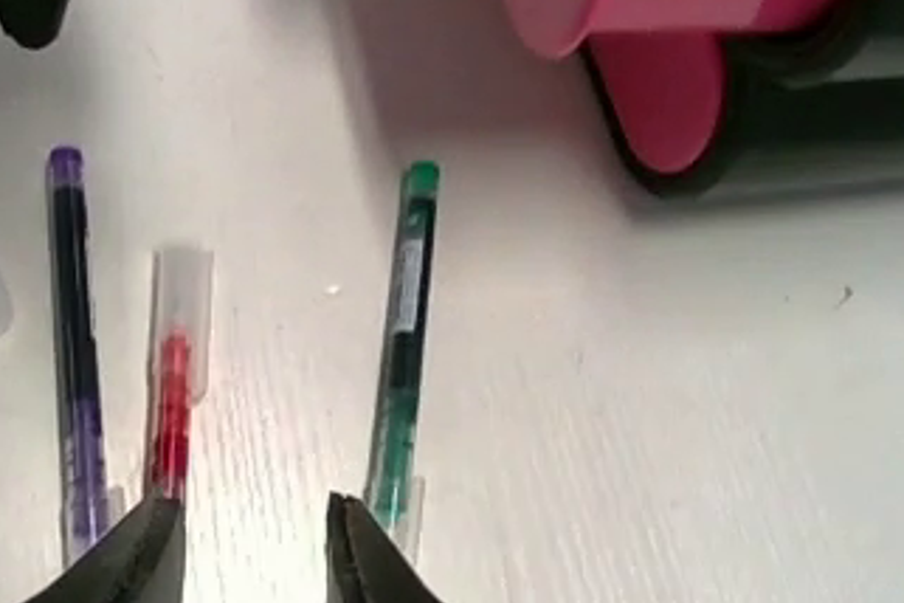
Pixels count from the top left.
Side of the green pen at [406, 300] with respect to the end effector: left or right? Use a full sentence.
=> To grasp the green pen at [406, 300], the jaws have to slide right.
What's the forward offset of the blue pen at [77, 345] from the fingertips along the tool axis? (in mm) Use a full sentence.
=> To be level with the blue pen at [77, 345], the gripper must still advance 112 mm.
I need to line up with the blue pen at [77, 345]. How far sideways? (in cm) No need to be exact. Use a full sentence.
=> The horizontal offset in the image from the tool tip to the blue pen at [77, 345] is 5 cm to the left.
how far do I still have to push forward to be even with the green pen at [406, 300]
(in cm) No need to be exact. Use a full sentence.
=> The fingertips would draw even with the green pen at [406, 300] after a forward move of 14 cm.
